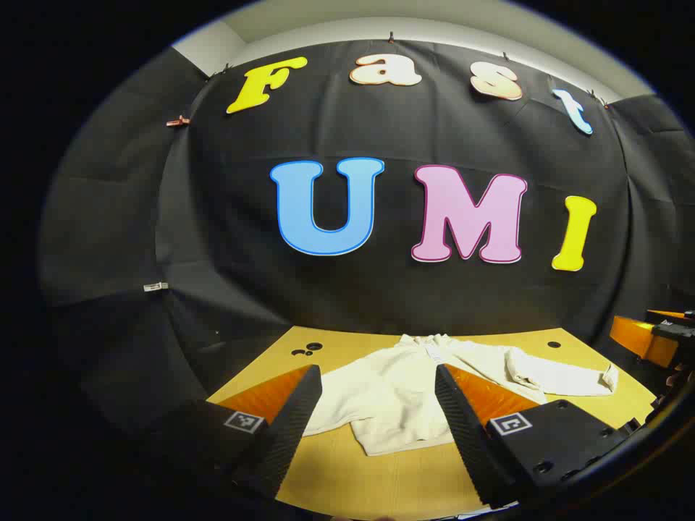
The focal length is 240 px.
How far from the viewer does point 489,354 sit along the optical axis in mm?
541

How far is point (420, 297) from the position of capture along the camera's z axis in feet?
2.248

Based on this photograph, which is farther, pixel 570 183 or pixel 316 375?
pixel 570 183

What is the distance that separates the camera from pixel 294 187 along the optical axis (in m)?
0.658

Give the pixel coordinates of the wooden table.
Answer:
[382,477]

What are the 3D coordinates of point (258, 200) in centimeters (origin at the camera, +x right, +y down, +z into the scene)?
(-29.7, -22.1, 70.3)

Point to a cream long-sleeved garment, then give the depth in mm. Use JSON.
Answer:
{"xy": [389, 398], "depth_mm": 426}

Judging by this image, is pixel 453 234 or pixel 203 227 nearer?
pixel 453 234

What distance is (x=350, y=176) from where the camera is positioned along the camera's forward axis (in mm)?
617

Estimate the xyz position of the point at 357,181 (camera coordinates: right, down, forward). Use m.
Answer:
(0.024, -0.250, 0.617)

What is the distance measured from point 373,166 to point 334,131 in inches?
7.39

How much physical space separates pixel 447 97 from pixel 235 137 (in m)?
0.727

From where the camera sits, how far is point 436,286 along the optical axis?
0.662 meters

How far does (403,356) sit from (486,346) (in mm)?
274

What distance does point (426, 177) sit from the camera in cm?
57.2

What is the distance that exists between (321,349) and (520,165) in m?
0.901

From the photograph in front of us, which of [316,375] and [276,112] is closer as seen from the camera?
[316,375]

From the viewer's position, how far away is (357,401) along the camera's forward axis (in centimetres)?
41.9

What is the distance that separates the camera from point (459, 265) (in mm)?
626
